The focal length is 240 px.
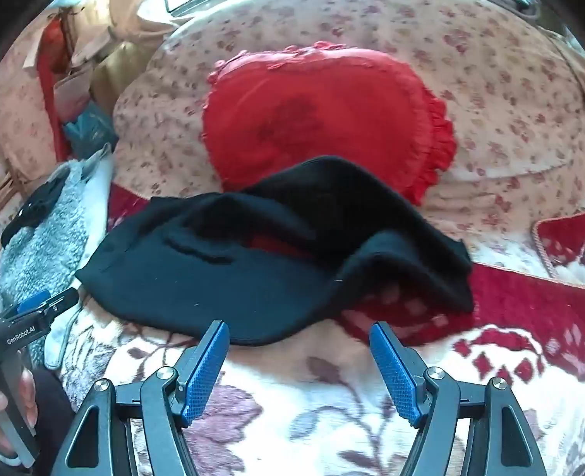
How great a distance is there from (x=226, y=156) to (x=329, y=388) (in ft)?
1.200

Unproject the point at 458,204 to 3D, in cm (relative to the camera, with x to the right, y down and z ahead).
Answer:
(30.0, -7.0, 35.7)

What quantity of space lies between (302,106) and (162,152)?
0.446 m

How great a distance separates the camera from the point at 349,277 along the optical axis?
0.507ft

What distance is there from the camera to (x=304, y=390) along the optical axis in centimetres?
15.9

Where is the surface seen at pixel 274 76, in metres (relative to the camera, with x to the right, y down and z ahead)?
(-0.027, -0.244, 0.300)

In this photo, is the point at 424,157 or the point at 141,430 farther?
the point at 424,157

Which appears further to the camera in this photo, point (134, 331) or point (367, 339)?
point (134, 331)

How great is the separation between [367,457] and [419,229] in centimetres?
18.5

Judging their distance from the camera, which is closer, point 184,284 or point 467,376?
point 467,376

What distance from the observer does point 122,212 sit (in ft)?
1.431

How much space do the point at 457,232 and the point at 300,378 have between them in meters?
0.335

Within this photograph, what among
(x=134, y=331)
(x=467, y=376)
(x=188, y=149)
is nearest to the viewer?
(x=467, y=376)

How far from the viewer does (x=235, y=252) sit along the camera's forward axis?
27.4cm

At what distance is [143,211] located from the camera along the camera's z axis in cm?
39.9

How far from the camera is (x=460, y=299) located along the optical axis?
0.165m

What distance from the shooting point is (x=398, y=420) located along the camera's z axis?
0.405 feet

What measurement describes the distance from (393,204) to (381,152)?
0.154 meters

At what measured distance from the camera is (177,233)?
12.45 inches

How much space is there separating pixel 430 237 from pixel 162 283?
0.285 metres

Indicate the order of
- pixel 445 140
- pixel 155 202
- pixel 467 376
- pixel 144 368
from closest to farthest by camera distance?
pixel 467 376
pixel 144 368
pixel 445 140
pixel 155 202

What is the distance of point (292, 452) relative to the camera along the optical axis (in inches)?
4.82

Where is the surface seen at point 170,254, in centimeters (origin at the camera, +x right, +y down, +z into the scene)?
(-16.3, 1.8, 29.0)
